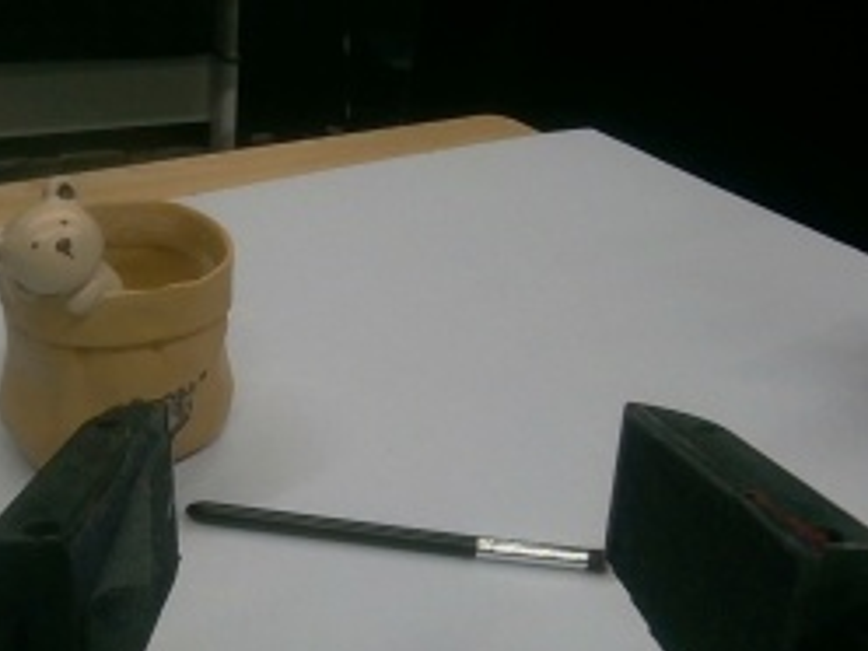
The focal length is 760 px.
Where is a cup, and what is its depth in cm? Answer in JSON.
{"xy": [117, 327], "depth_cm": 23.6}
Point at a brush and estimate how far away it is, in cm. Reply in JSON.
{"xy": [393, 533], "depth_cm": 26.9}
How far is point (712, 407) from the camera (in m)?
0.36
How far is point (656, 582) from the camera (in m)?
0.09
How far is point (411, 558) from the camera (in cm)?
26.7
